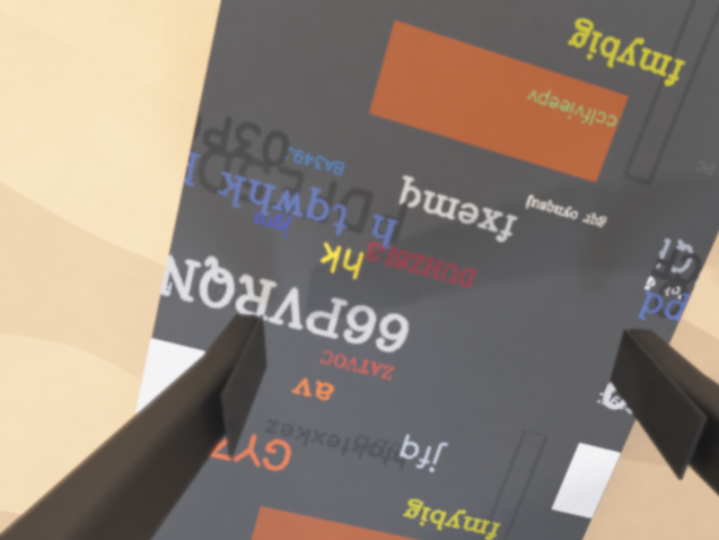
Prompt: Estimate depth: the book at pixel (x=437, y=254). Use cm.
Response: about 12.6 cm

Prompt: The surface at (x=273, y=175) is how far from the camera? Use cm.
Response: about 12.0 cm

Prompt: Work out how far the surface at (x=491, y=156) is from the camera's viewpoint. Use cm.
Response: about 12.1 cm

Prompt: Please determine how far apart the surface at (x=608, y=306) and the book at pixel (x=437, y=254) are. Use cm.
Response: about 5.0 cm

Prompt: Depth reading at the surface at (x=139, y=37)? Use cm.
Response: about 13.2 cm

